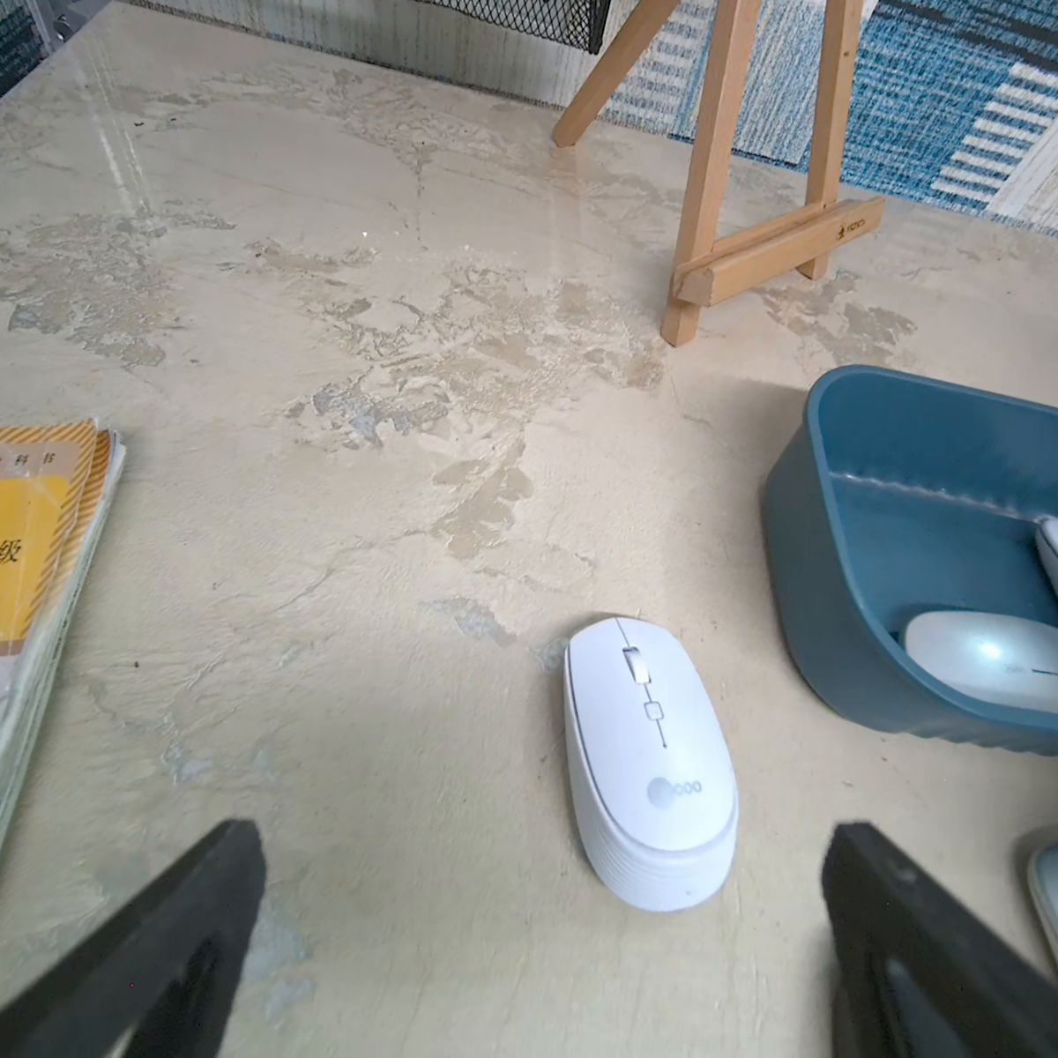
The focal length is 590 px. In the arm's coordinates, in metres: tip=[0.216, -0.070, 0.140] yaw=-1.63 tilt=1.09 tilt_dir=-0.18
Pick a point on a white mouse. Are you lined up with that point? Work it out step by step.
White mouse: pixel (651, 777)
Where the gripper would land if lowered straight down: (465, 904)
Error right in the image ≈ 0.057 m
Error up in the image ≈ 0.032 m
Image right, in the arm's axes = (cos(yaw), sin(yaw)) = (cos(-1.63), sin(-1.63)) = (-0.059, -0.998)
Image up, in the arm's axes = (-sin(yaw), cos(yaw)) = (0.998, -0.059)
Move = error right × image right + error up × image up = 0.057 × (-0.059, -0.998) + 0.032 × (0.998, -0.059) = (0.029, -0.059) m
New position = tip + move = (0.216, -0.070) + (0.029, -0.059) = (0.245, -0.129) m
Length of the move = √(0.029² + (-0.059)²) = 0.066 m
Lined up (within 0.02 m)? 0.066 ≥ 0.02, so no
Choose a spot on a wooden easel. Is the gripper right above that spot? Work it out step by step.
Wooden easel: pixel (728, 266)
Where the gripper would land if lowered straight down: (465, 904)
Error right in the image ≈ 0.114 m
Error up in the image ≈ 0.271 m
Image right, in the arm's axes = (cos(yaw), sin(yaw)) = (cos(-1.63), sin(-1.63)) = (-0.059, -0.998)
Image up, in the arm's axes = (-sin(yaw), cos(yaw)) = (0.998, -0.059)
Move = error right × image right + error up × image up = 0.114 × (-0.059, -0.998) + 0.271 × (0.998, -0.059) = (0.264, -0.130) m
New position = tip + move = (0.216, -0.070) + (0.264, -0.130) = (0.480, -0.200) m
Length of the move = √(0.264² + (-0.130)²) = 0.294 m
Lined up (within 0.02 m)? 0.294 ≥ 0.02, so no
